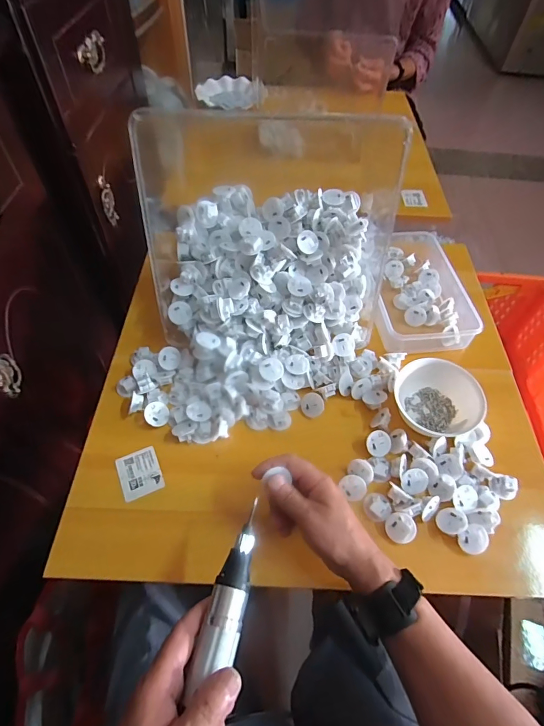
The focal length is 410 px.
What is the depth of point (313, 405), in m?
0.56
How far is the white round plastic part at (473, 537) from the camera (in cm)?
46.7
